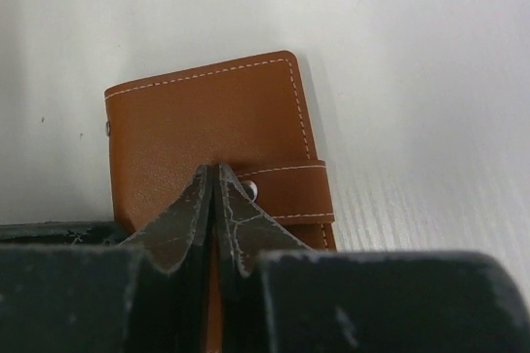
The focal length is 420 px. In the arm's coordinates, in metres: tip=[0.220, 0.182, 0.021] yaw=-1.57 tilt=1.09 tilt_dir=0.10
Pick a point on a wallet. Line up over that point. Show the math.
Wallet: pixel (217, 113)
Going straight down, the gripper lands at: (221, 175)
Error right in the picture: about 0.001 m
Error up in the picture: about 0.022 m
Picture right, in the arm's axes = (cos(yaw), sin(yaw)) = (cos(-1.57), sin(-1.57)) = (0.001, -1.000)
Picture up, in the arm's axes = (-sin(yaw), cos(yaw)) = (1.000, 0.001)
Move = error right * picture right + error up * picture up = 0.001 * (0.001, -1.000) + 0.022 * (1.000, 0.001) = (0.022, -0.001) m
Goal = tip + move = (0.220, 0.182) + (0.022, -0.001) = (0.242, 0.181) m
Distance to move = sqrt(0.022^2 + (-0.001)^2) = 0.022 m
Lined up before the move (within 0.02 m)? 0.022 >= 0.02, so no
